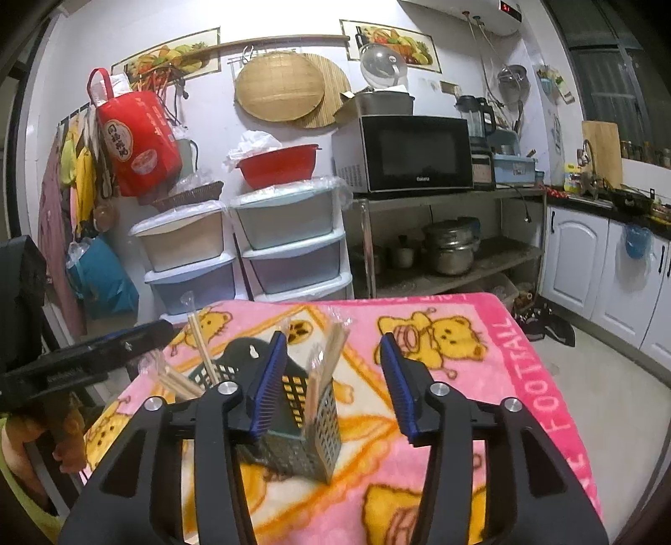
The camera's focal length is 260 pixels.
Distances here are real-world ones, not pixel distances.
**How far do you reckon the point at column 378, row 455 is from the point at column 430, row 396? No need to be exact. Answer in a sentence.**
Measured in 3D, the distance from the point at column 378, row 455 to the point at column 430, row 396 is 25 centimetres.

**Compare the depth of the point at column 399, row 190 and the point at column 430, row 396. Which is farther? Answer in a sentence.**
Depth comparison of the point at column 399, row 190 and the point at column 430, row 396: the farther is the point at column 399, row 190.

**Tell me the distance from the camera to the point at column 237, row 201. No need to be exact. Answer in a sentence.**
The z-distance from the camera to the point at column 237, row 201 is 70 centimetres.

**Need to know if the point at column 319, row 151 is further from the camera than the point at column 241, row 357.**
Yes

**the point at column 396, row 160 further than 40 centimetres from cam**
Yes

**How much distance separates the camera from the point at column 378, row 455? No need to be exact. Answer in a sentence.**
From the look of it, the point at column 378, row 455 is 25 centimetres from the camera.

